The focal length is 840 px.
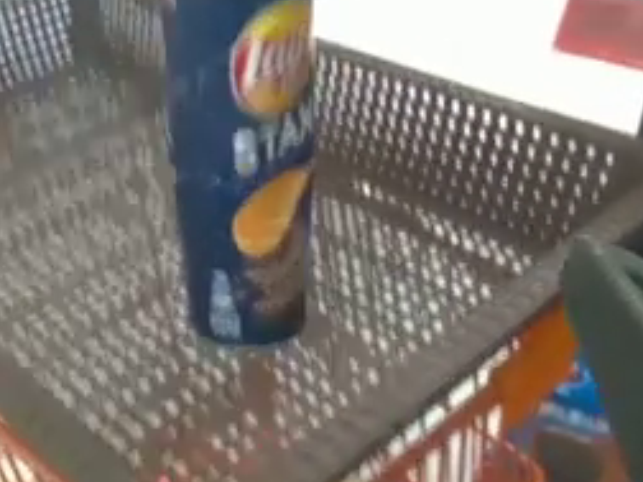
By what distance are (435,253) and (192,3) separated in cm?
25.7

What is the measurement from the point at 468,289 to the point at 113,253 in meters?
0.21

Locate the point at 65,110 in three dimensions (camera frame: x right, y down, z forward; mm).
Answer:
(-202, -104, 660)

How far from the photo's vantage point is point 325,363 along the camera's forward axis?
458 mm

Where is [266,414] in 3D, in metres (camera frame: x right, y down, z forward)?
(-0.028, 0.088, 0.427)

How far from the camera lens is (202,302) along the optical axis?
43.4 centimetres

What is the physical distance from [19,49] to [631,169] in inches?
19.22

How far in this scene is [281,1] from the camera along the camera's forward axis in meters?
0.34

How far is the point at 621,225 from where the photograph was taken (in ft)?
1.38

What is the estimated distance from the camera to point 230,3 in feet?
1.09

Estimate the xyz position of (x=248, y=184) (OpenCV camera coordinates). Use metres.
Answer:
(-0.033, -0.025, 0.385)

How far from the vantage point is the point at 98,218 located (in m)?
0.55

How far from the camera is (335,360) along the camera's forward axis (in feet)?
1.50

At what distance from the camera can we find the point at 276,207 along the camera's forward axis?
40.0cm

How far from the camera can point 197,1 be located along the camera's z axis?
332mm
